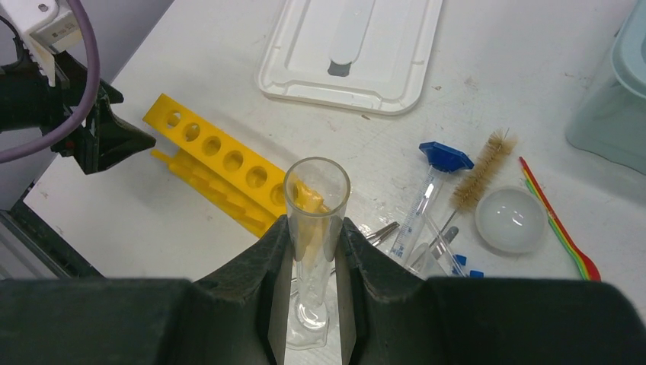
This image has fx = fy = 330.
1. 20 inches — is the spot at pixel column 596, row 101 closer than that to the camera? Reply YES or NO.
YES
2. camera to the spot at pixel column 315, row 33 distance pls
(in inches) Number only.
18.0
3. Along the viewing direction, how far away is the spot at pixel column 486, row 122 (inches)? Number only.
14.7
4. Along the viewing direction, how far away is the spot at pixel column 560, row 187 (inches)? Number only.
13.3
